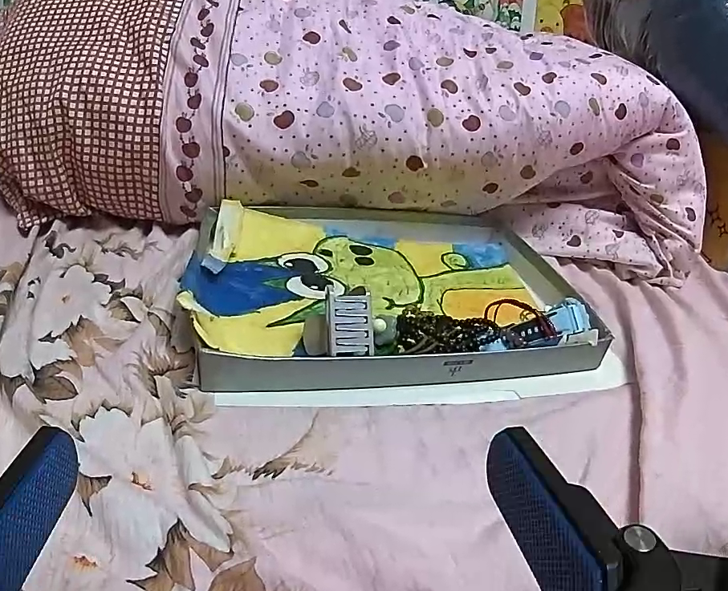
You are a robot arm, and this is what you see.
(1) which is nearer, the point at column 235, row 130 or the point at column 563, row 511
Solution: point at column 563, row 511
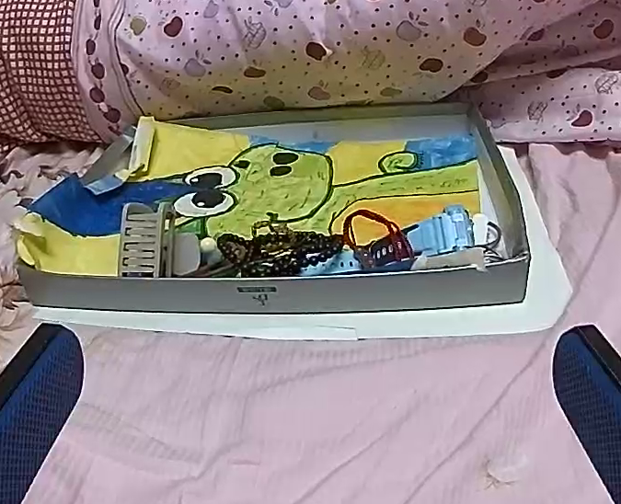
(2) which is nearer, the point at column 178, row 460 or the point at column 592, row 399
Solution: point at column 592, row 399
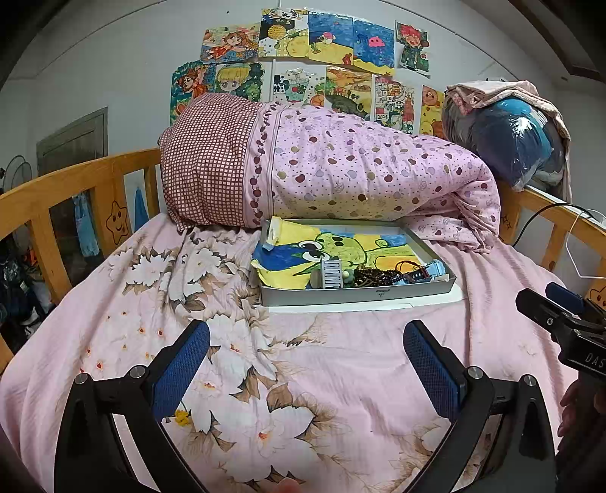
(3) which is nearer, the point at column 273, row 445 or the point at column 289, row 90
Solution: point at column 273, row 445
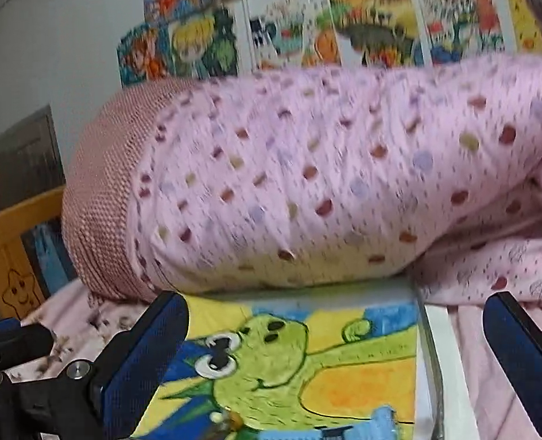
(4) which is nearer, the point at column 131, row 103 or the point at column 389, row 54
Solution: point at column 131, row 103
